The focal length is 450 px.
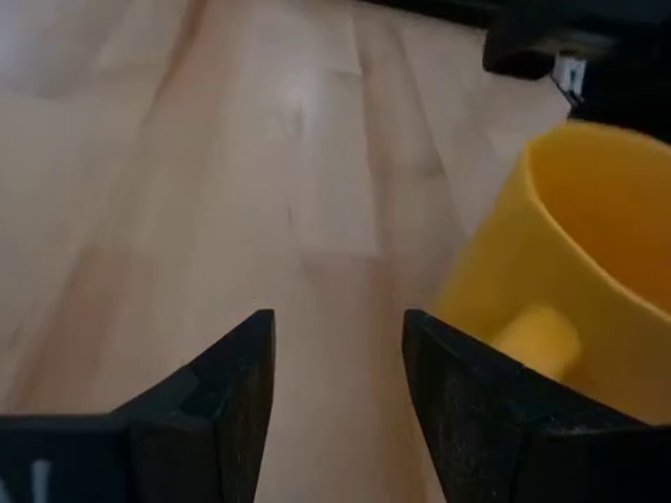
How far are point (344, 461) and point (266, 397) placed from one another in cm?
7.7

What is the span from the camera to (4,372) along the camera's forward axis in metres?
0.141

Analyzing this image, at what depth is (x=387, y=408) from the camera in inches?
6.77

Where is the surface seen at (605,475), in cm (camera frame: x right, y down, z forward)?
(2.8, 2.3, 4.8)

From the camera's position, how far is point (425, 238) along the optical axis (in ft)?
0.802

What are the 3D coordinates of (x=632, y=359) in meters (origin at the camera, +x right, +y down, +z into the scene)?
(0.066, 0.024, 0.105)

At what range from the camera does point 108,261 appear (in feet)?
0.595

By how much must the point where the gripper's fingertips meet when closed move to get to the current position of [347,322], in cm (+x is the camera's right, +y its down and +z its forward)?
(0.2, 1.0, 8.4)

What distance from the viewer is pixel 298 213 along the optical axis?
0.232 m

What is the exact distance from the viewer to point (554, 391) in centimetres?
6.9

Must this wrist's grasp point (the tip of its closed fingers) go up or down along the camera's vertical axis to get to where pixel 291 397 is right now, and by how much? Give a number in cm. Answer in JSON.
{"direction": "down", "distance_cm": 3.3}

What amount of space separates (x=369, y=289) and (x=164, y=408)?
6.10 inches

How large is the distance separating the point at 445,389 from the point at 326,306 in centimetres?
11.5

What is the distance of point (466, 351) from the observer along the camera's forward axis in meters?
0.083

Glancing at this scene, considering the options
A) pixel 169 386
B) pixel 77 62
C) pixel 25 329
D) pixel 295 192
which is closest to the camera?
pixel 169 386

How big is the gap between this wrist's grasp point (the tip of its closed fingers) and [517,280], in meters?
0.048

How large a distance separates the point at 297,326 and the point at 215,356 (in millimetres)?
109

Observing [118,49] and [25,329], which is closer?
[25,329]

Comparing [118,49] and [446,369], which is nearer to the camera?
[446,369]

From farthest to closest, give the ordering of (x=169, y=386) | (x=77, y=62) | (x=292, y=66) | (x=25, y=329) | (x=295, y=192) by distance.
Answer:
(x=292, y=66) → (x=77, y=62) → (x=295, y=192) → (x=25, y=329) → (x=169, y=386)

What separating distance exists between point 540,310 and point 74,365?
5.79 inches

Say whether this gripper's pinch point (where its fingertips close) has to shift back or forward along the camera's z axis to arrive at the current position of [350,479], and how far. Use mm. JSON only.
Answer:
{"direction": "forward", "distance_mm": 41}

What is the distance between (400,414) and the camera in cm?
17.2

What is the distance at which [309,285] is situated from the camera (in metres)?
0.202

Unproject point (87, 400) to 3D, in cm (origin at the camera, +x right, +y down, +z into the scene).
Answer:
(-8.2, 4.9, 14.3)

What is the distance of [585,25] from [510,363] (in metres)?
0.125

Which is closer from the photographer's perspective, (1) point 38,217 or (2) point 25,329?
(2) point 25,329
